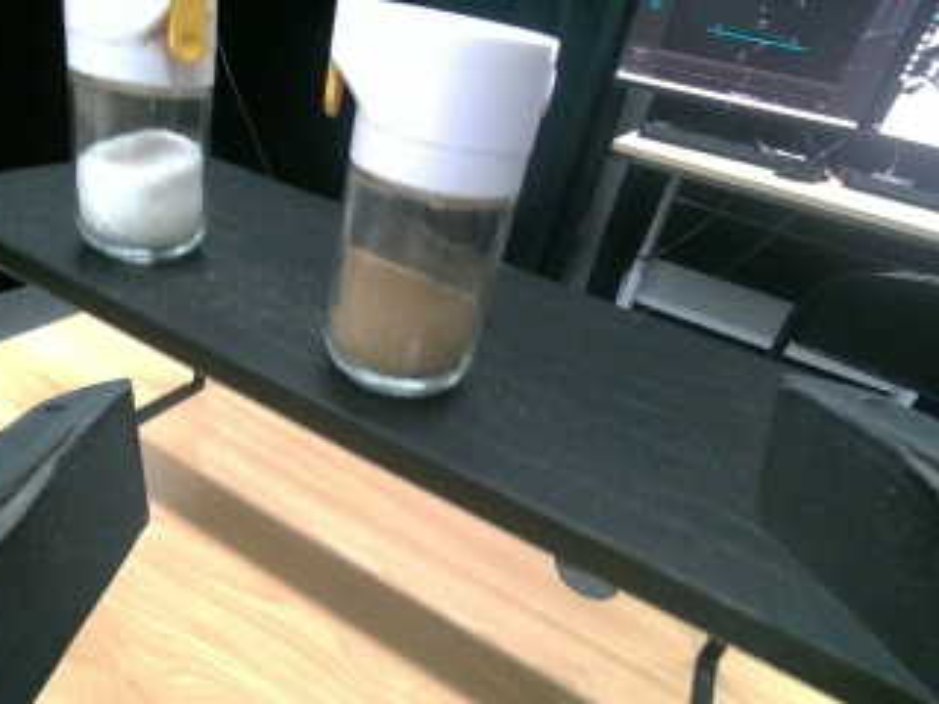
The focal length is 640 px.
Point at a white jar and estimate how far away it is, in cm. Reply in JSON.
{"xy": [139, 162], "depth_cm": 26.4}
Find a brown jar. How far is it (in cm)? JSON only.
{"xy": [424, 277], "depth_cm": 19.8}
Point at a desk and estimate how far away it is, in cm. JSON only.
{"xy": [828, 192], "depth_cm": 135.3}
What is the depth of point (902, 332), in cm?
81.6
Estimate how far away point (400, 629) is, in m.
0.37
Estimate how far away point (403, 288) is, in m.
0.20
